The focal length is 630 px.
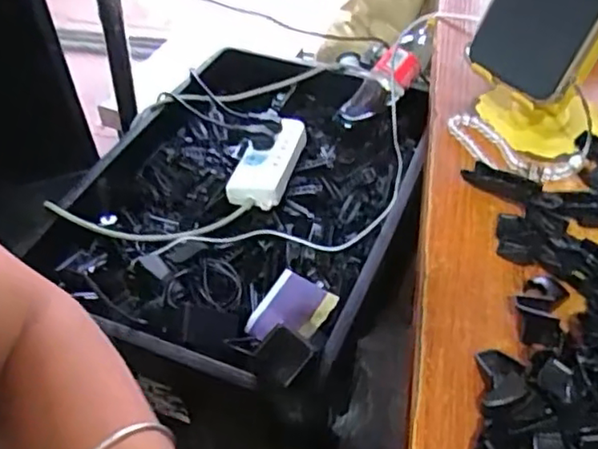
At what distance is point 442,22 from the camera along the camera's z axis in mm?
576

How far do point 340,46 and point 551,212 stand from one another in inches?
48.19

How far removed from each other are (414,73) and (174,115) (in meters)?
0.386

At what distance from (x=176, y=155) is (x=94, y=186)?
0.478 ft

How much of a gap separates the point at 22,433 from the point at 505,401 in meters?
0.217

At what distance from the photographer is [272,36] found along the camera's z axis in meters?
1.725

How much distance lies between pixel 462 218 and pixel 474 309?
77mm

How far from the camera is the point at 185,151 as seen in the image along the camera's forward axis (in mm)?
981

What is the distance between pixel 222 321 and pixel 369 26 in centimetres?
101.5

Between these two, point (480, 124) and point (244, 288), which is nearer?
point (480, 124)

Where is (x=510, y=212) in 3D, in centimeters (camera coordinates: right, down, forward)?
(13.4, -0.8, 39.9)

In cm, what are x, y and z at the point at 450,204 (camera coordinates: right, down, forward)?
(10.0, -1.3, 41.4)

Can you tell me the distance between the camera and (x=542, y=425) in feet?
0.932

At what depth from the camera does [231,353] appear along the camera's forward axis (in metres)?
0.675

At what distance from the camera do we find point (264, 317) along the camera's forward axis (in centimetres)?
75.3

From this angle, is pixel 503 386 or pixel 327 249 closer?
pixel 503 386

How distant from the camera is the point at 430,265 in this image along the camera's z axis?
1.222ft

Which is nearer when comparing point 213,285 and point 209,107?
point 213,285

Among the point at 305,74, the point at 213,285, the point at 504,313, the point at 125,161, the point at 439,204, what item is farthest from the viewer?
the point at 305,74

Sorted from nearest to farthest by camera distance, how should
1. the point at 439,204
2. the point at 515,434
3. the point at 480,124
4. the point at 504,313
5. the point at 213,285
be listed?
1. the point at 515,434
2. the point at 504,313
3. the point at 439,204
4. the point at 480,124
5. the point at 213,285

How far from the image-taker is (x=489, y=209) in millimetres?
406

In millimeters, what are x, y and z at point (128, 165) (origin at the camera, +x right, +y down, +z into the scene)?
(-259, -90, 960)

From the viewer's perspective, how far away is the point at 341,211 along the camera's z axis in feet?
2.840
